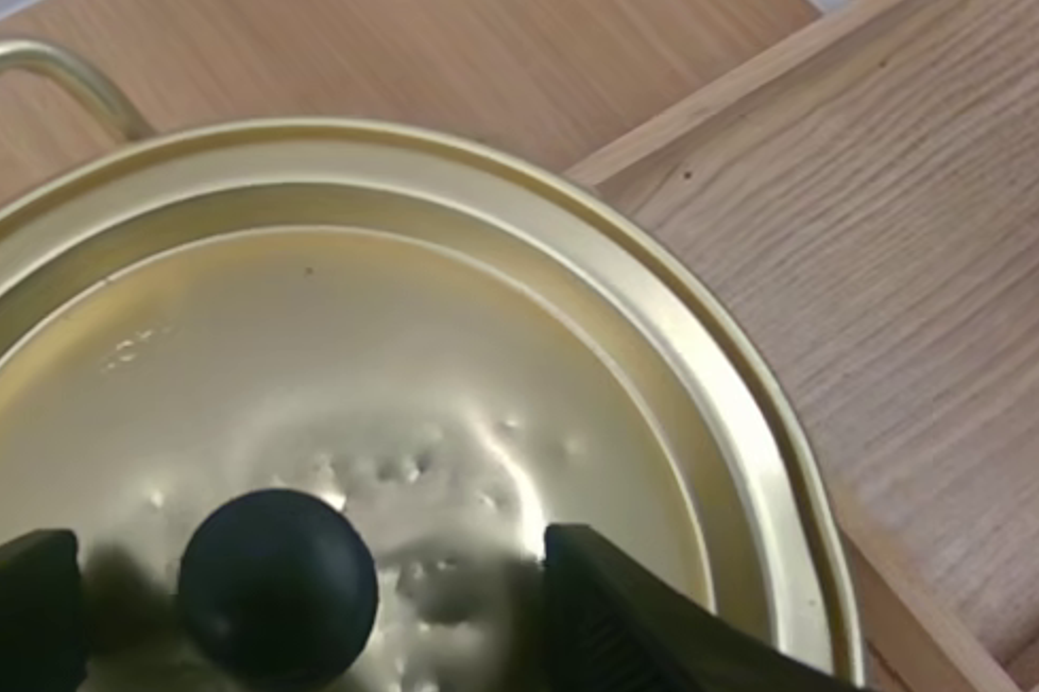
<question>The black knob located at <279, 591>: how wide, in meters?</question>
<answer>Just about 0.026 m.</answer>
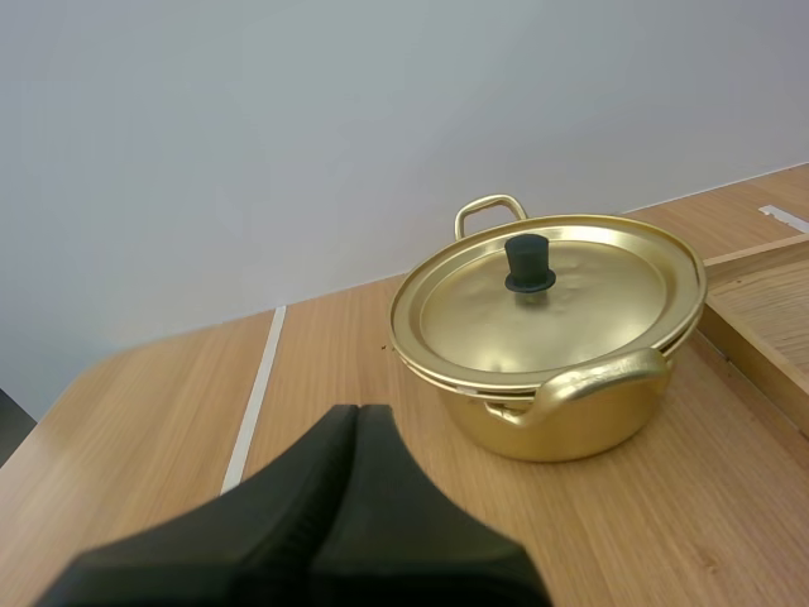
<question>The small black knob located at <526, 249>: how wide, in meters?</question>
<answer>Just about 0.020 m.</answer>
